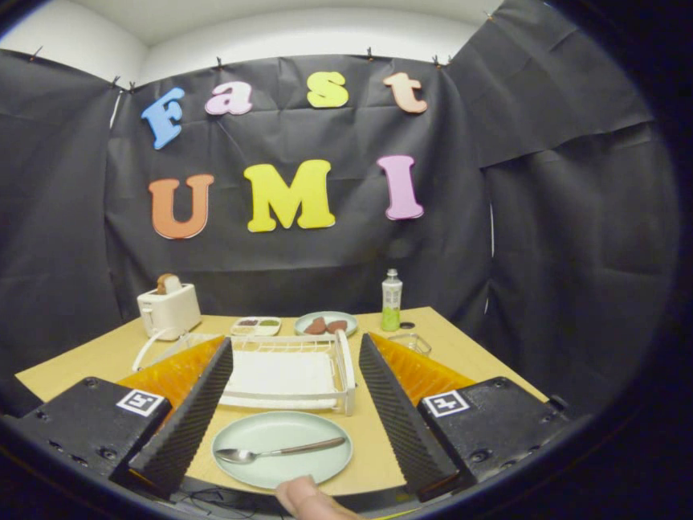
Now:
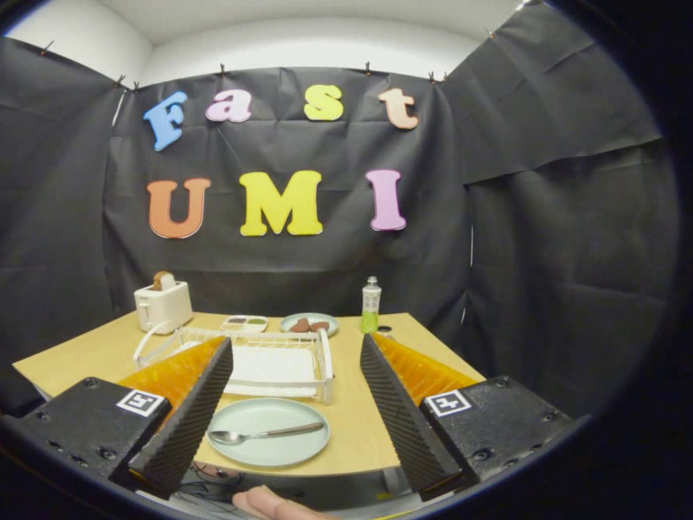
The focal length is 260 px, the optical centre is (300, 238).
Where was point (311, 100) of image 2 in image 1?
[314, 88]
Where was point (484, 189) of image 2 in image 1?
[502, 172]
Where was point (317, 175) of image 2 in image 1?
[326, 164]
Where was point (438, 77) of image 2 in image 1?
[442, 61]
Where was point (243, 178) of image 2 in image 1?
[248, 172]
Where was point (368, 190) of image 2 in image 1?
[381, 177]
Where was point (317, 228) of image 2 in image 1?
[329, 220]
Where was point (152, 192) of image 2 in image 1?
[154, 192]
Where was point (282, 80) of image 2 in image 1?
[282, 70]
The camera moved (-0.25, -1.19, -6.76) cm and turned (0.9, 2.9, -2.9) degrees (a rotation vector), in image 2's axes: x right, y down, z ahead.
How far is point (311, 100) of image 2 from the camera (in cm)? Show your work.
Same point in image 1: (314, 88)
Lens distortion: too large to triangulate
Estimated depth ≈ 108.7 cm
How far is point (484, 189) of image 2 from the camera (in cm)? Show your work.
Same point in image 1: (502, 172)
Lens distortion: too large to triangulate
Estimated depth ≈ 91.9 cm
